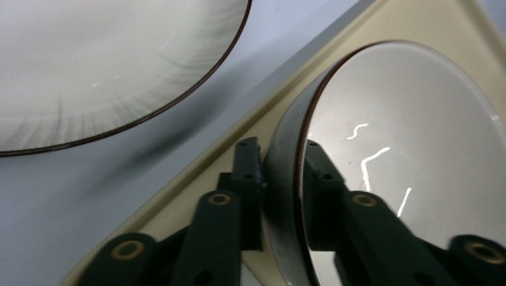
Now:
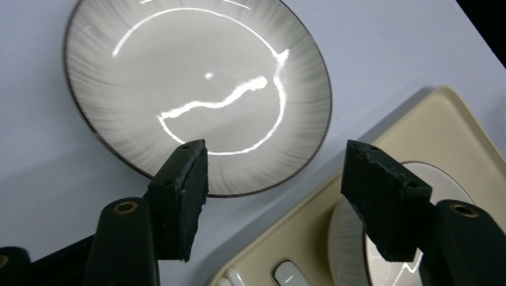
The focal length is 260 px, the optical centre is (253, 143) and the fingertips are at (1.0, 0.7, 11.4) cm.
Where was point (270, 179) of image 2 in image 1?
[147, 108]
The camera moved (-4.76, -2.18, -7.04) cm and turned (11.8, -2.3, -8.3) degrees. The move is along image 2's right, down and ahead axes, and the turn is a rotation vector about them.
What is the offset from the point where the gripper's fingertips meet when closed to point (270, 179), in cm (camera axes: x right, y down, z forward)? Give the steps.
Same point in image 1: (147, 108)
Lens distortion: small
Corrected for the turn = (147, 108) rotated by (-11.8, 2.3, 8.3) degrees = (162, 148)
Parallax in x = 162 - 270 = -108 px
Pixels from centre = 162 - 253 = -91 px
Depth = (focal length * move right - pixels from centre * move ahead) / parallax = (260 * (-4.76) - (-91) * (-7.04)) / (-108) = (-1237.6 - 640.64) / (-108) = -1878.24 / (-108) = 17.4 cm
Right of the camera = (x - centre x) * depth / focal length = (270 - 253) * 17.4 / 260 = 1.1 cm
Down from the camera = (y - centre y) * depth / focal length = (179 - 143) * 17.4 / 260 = 2.4 cm
From the fingertips = (right, down, depth) - fingertips = (1.1, 2.4, 17.4) - (1.0, 0.7, 11.4) = (0.1, 1.7, 6.0) cm
Between the fingers? no
